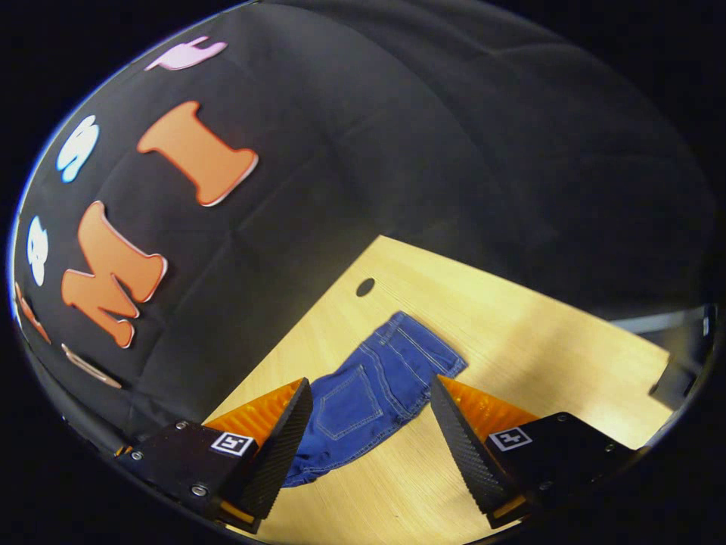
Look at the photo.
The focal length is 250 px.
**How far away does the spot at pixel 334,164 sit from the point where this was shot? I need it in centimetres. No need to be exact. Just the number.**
45

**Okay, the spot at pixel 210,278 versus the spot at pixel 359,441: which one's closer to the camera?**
spot at pixel 359,441

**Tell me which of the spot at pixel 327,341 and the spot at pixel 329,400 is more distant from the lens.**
spot at pixel 327,341

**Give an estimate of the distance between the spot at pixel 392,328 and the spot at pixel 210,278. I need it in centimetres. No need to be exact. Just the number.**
38

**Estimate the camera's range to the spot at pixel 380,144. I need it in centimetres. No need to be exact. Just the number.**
44

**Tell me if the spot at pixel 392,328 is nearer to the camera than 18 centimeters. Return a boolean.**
false

